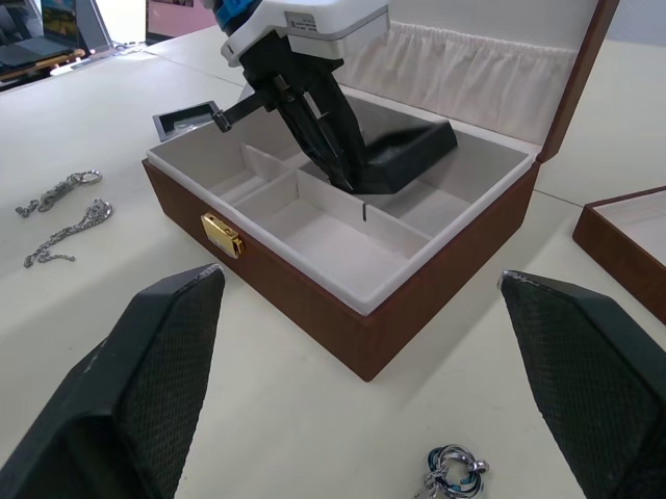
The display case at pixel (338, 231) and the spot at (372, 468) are 16 cm apart.
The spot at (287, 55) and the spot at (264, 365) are 18 cm apart.
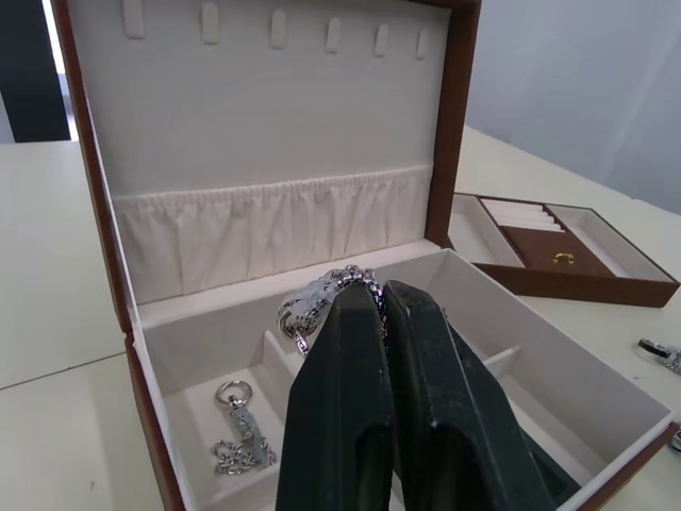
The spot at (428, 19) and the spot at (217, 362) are 25 cm apart.
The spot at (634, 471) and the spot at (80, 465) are 26 cm apart.
